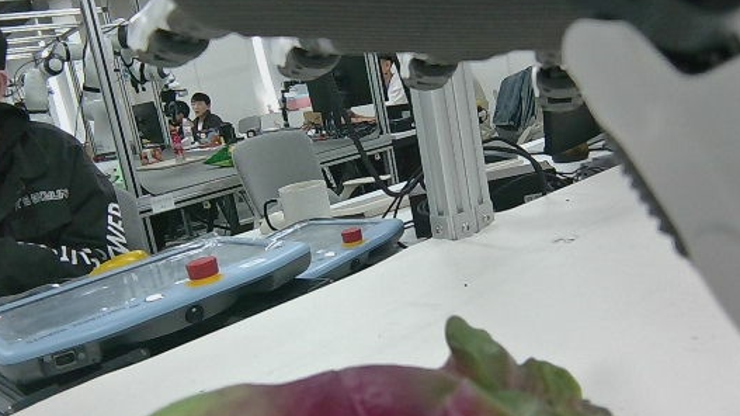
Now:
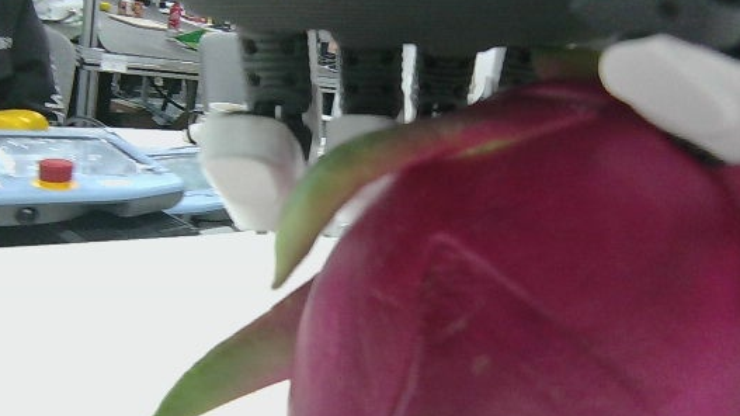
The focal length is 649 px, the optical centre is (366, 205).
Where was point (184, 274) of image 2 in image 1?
[357, 305]
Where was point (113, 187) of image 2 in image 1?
[254, 266]
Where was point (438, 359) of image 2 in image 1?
out of view
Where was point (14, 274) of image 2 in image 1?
[221, 352]
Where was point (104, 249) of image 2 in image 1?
[278, 312]
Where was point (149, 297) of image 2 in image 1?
[342, 329]
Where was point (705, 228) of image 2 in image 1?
out of view
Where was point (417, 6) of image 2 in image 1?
on the gripper
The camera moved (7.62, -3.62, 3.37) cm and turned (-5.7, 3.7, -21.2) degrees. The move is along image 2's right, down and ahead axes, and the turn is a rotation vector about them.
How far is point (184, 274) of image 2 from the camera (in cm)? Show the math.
Same point in image 1: (357, 305)
Lens distortion: small
Without the rotation = (357, 305) rotated by (5.7, -3.7, 21.2) degrees = (293, 224)
Parallax in x = 293 - 184 = 109 px
Pixels from centre = 293 - 366 = -73 px
Depth = (focal length * move right - pixels from centre * move ahead) / parallax = (649 * 7.62 - (-73) * 3.37) / 109 = (4945.38 - (-246.01)) / 109 = 5191.39 / 109 = 47.6 cm
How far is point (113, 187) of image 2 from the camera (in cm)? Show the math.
Same point in image 1: (254, 266)
Lens distortion: small
Without the rotation = (254, 266) rotated by (5.7, -3.7, 21.2) degrees = (208, 150)
Parallax in x = 208 - 113 = 95 px
Pixels from centre = 208 - 366 = -158 px
Depth = (focal length * move right - pixels from centre * move ahead) / parallax = (649 * 7.62 - (-158) * 3.37) / 95 = (4945.38 - (-532.46)) / 95 = 5477.84 / 95 = 57.7 cm
